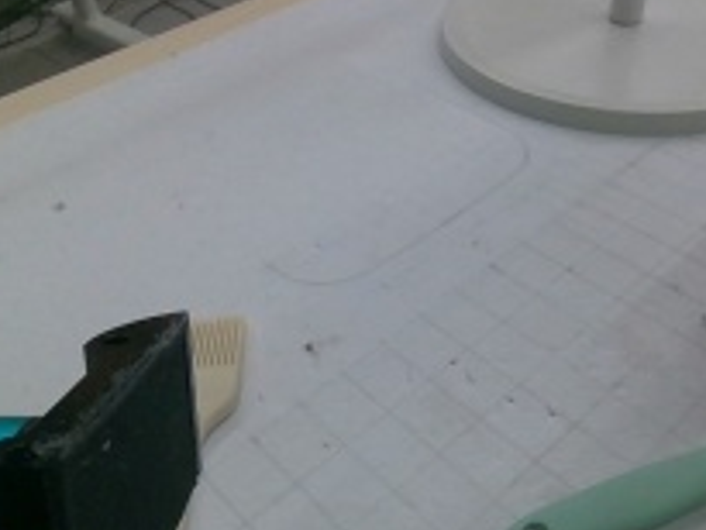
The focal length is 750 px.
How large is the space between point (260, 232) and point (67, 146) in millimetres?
134

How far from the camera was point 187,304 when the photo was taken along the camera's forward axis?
0.297 metres

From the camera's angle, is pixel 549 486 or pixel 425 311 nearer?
pixel 549 486

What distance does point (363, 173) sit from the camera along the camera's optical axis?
0.355 m

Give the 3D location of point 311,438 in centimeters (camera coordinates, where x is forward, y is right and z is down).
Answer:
(24.3, -1.3, 5.7)

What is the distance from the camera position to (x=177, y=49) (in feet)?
1.532

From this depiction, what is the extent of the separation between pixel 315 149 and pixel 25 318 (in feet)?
0.505

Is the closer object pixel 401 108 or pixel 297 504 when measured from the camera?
pixel 297 504

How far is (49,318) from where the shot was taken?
0.973 ft

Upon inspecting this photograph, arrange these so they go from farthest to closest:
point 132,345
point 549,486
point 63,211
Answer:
point 63,211
point 549,486
point 132,345

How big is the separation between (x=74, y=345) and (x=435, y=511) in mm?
152

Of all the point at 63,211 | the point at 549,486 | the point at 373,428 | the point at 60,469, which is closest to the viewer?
the point at 60,469

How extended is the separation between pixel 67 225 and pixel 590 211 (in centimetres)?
23.1

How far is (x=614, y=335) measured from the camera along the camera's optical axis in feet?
0.871

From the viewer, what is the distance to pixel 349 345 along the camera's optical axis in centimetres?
27.3

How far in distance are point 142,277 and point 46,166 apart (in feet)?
0.360

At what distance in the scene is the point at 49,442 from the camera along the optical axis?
0.221 ft

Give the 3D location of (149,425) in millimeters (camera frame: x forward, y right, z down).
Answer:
(84, -23, 18)

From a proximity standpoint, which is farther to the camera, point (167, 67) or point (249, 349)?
point (167, 67)

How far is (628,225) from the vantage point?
311 millimetres

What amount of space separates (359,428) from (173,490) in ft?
0.519

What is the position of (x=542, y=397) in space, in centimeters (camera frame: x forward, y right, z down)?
(24.7, 6.4, 4.5)

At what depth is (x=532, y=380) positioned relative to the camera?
25.3 centimetres
